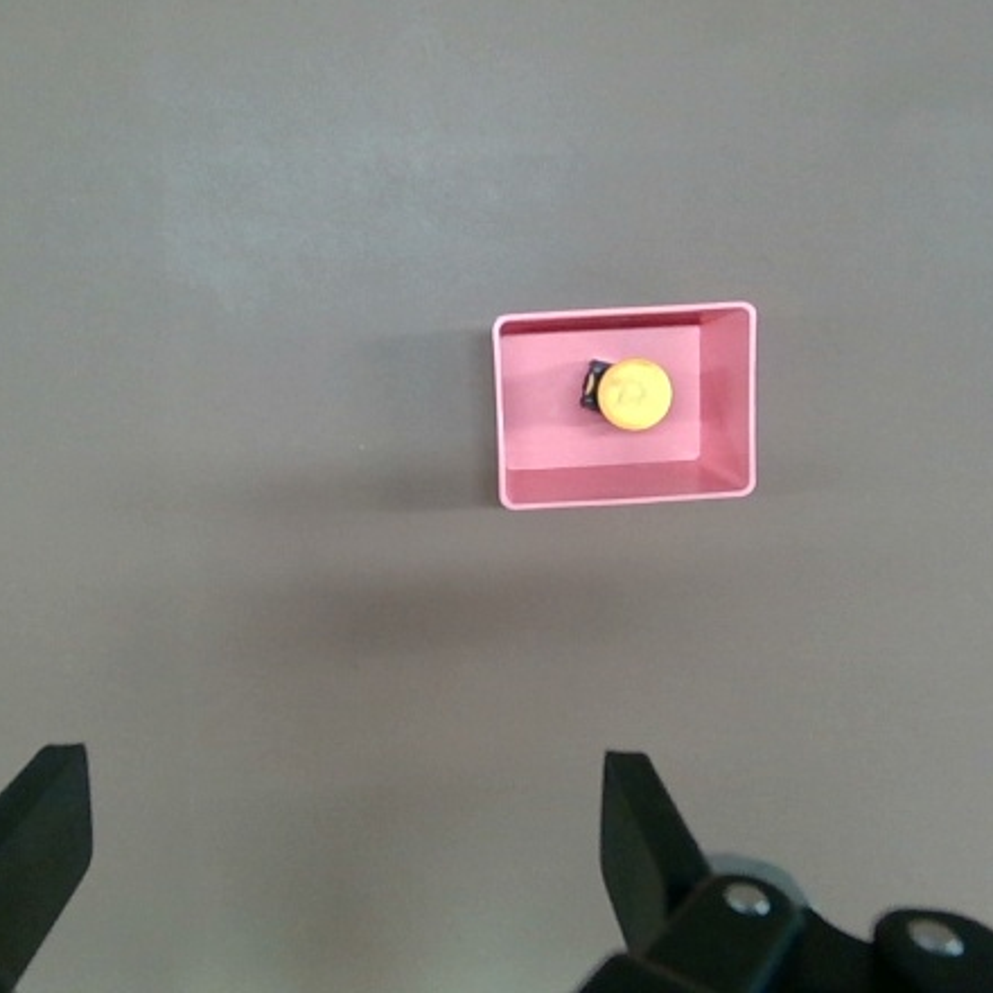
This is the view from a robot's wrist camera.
**In this picture, how far from the camera is the yellow button near x=635, y=393?**
18 in

**what is distance of the pink bin near x=565, y=457 to the camera**
22 in

**For the yellow button near x=635, y=393, is its width over 1 in? (yes/no)**
yes

